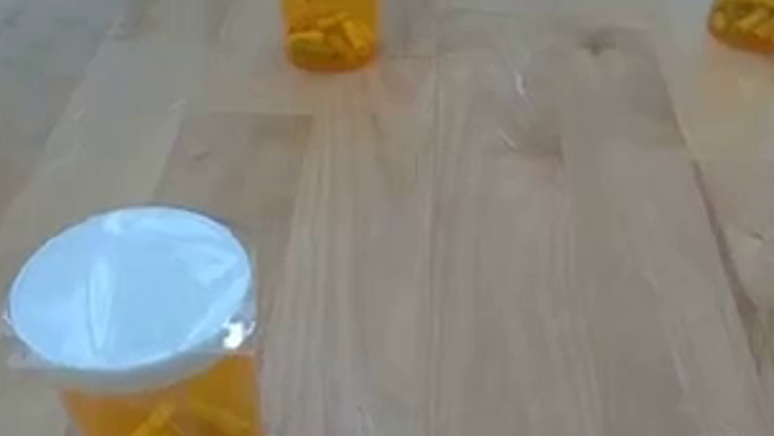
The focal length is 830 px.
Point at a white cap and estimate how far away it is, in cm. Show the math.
Pixel: (133, 291)
Edge pixels: (27, 353), (241, 246)
Size in pixels = √((241 - 27)² + (353 - 246)²) = 239 px
Physical size ≈ 4.4 cm
Distance = focal length × physical size / size in pixels = 830 × 4.4 / 239 = 15.3 cm
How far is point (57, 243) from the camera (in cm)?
16.3
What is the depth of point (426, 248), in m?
0.264
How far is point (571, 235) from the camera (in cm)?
27.0
